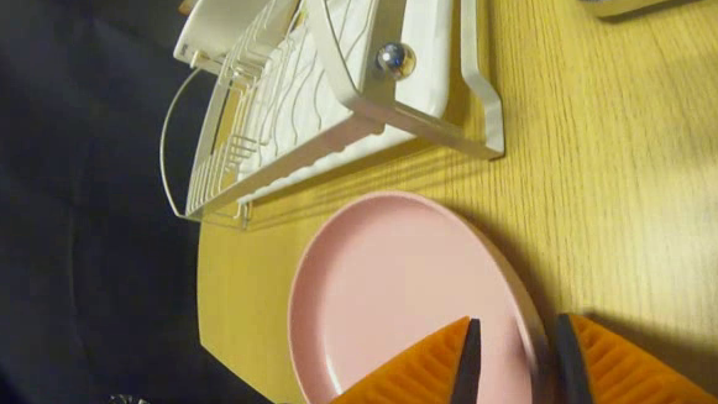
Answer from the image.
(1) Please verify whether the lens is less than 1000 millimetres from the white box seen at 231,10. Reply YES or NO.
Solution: YES
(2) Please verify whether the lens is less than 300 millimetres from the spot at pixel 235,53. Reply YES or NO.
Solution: NO
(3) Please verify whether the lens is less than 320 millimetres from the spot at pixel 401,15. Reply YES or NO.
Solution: YES
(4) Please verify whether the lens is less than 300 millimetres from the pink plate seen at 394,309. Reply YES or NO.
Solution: YES
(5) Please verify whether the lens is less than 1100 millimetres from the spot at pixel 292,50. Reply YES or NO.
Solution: YES
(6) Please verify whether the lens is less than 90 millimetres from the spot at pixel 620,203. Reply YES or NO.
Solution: NO
